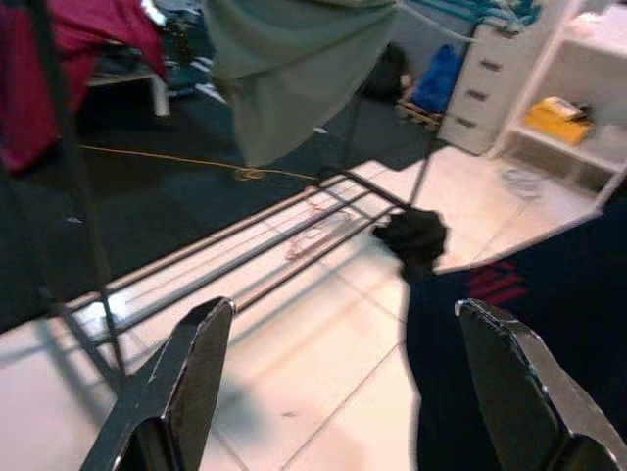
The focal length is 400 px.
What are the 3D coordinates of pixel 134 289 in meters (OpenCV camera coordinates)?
(-0.468, 0.134, 0.999)

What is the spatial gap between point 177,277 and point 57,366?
33.1 centimetres

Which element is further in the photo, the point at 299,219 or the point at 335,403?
the point at 299,219

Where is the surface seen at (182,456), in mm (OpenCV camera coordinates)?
(-25, 40, 72)

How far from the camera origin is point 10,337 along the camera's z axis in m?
0.855

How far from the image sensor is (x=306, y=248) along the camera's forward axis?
1.247 meters

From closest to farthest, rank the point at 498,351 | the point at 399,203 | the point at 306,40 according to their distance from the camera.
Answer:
the point at 498,351 < the point at 306,40 < the point at 399,203

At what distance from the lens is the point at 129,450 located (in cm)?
6.3

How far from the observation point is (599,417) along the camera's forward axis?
68 mm

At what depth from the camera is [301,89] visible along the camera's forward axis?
0.509 meters

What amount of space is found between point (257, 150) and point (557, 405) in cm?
52.7

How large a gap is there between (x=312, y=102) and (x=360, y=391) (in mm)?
680

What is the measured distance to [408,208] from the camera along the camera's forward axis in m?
1.315

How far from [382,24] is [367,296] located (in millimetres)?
814

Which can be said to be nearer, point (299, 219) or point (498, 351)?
point (498, 351)

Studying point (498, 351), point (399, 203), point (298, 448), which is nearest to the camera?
point (498, 351)

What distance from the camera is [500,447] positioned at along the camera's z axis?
0.280 ft

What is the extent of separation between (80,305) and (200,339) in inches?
40.08

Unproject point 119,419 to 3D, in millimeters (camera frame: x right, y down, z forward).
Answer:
(-35, 31, 68)

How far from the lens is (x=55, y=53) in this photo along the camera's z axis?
364 millimetres

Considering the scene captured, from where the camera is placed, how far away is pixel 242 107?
0.538 m

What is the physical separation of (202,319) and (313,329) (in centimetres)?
96.4

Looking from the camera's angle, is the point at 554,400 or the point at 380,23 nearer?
the point at 554,400
